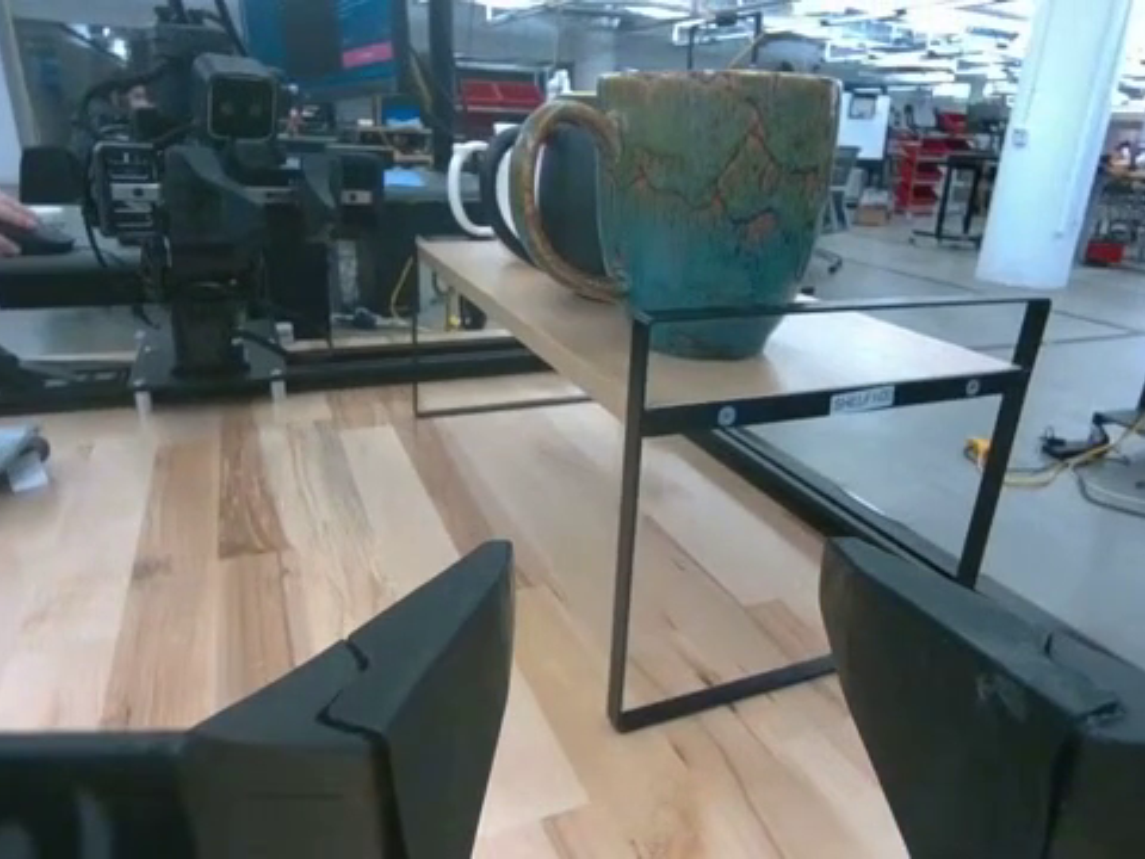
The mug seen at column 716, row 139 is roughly 12.5 cm across.
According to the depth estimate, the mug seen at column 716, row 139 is 28.9 cm from the camera.
